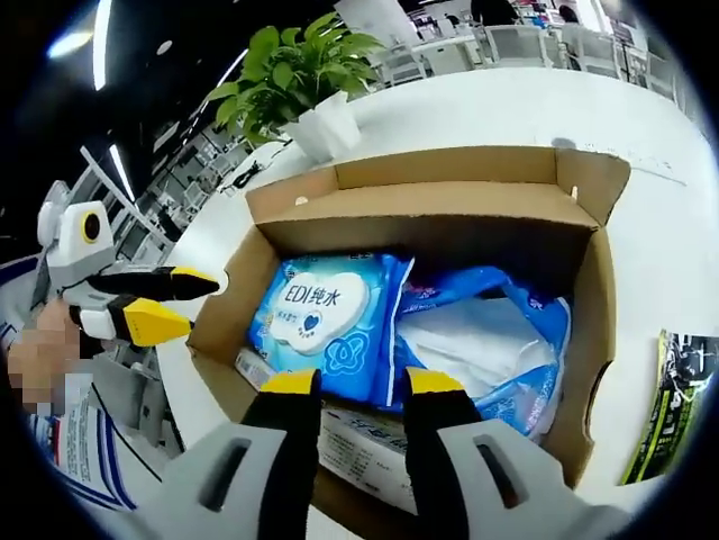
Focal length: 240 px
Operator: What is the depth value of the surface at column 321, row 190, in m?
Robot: 0.319 m
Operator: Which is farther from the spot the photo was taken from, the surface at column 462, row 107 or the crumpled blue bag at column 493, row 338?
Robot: the surface at column 462, row 107
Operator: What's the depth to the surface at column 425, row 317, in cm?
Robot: 13.2 cm
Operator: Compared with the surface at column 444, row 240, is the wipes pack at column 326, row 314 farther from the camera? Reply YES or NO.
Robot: YES
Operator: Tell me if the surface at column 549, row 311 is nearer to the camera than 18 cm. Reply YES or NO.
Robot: YES
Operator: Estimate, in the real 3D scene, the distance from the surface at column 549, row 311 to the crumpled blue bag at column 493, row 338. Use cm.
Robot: 3.6 cm
